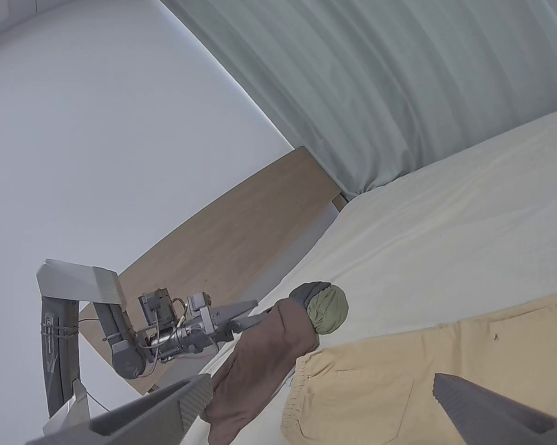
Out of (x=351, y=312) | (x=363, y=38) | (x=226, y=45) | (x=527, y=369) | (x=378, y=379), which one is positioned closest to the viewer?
(x=527, y=369)

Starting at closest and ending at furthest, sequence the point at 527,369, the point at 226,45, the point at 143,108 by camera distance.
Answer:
the point at 527,369 → the point at 143,108 → the point at 226,45

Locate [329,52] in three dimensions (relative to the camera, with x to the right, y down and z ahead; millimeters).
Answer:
(226, -881, 1102)

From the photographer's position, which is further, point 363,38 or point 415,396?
point 363,38

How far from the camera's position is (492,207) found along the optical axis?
42.2cm

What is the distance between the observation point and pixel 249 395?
1.476ft

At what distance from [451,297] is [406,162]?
100.2cm

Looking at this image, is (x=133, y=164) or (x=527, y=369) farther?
(x=133, y=164)

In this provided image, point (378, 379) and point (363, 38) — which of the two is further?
point (363, 38)

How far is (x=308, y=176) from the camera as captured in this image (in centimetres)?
145.6

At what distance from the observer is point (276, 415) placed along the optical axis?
14.99 inches

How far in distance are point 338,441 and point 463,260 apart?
15.07 inches

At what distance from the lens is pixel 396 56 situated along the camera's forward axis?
898mm

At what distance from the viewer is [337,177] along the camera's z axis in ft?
4.859

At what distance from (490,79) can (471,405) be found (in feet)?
3.952

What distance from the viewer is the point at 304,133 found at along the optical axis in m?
1.471

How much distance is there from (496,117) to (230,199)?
1278mm

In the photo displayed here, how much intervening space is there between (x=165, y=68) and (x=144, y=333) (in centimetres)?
156.8

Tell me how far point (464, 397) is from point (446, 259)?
1.501 ft

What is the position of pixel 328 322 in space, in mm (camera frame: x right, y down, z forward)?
(110, 227, 510)

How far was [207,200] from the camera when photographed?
3.955 ft

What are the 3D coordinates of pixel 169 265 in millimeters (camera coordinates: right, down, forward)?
(-459, 167, 970)

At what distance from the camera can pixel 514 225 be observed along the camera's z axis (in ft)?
1.075
